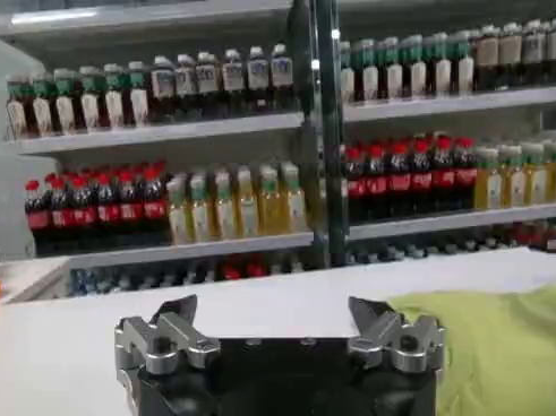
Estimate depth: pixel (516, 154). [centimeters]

119.3

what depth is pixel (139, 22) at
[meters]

1.090

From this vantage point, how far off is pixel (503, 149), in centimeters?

120.8

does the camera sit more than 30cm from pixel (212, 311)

yes

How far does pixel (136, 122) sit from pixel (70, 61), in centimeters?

47.1

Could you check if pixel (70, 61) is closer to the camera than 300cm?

yes

